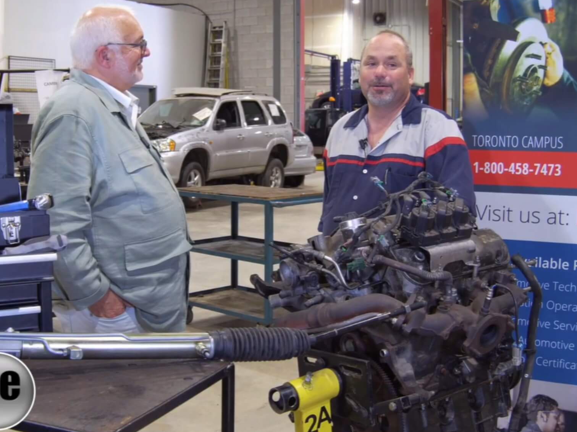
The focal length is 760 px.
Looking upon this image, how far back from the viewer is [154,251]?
224 centimetres

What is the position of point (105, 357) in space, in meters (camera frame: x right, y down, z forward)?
(-0.34, 0.26, 1.40)

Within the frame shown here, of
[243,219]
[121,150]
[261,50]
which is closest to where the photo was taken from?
[121,150]

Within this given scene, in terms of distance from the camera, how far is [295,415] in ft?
5.52

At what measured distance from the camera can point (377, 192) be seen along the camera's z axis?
96.2 inches

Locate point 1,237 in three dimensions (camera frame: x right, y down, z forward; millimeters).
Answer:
(-633, 47, 1640)

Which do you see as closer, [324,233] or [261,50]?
[324,233]

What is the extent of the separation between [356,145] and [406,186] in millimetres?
262

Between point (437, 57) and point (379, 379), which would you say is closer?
point (379, 379)

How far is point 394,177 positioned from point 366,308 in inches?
30.5

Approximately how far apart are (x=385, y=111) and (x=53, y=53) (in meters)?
11.3

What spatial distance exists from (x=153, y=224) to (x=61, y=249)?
53 centimetres

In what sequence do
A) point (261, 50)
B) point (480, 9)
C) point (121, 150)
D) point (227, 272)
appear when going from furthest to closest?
point (261, 50) → point (227, 272) → point (480, 9) → point (121, 150)

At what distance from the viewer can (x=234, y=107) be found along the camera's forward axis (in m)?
10.3

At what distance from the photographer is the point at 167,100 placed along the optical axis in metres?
10.3

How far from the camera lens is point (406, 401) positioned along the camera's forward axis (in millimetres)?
1763

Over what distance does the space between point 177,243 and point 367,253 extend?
0.67 meters

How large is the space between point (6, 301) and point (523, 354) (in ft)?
5.09

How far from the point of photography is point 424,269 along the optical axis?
75.9 inches

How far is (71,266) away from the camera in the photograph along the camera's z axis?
2.05 metres

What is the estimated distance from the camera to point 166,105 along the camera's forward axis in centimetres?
1027

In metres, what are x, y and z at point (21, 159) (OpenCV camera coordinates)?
(-2.93, -0.62, 8.15)

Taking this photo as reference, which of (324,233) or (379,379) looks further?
(324,233)
